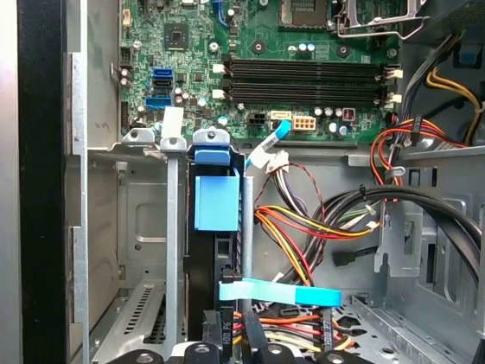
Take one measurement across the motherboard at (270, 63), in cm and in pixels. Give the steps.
Actual size ≈ 24.3 cm
Opposite edges: (118, 63), (398, 63)
Size in the image = 398 - 118 = 280 px
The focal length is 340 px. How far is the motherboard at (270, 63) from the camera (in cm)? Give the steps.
Depth = focal length * actual size / size in the image = 340 * 24.3 / 280 = 29.5 cm
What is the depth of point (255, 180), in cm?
31.4
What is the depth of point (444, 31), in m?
0.282
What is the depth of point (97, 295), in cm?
23.7
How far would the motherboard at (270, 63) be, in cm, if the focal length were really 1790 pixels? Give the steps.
Depth = focal length * actual size / size in the image = 1790 * 24.3 / 280 = 155.3 cm
